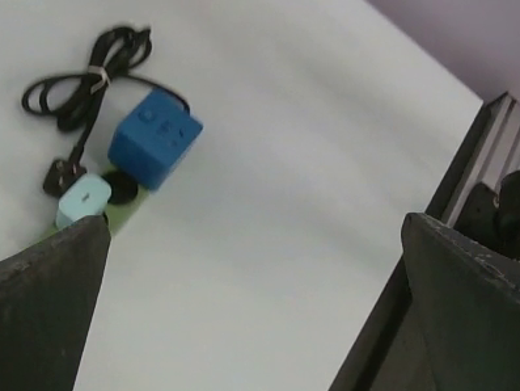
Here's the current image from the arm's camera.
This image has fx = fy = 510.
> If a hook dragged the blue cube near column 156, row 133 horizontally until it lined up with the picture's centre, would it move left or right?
right
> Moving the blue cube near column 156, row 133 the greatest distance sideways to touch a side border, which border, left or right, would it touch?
right
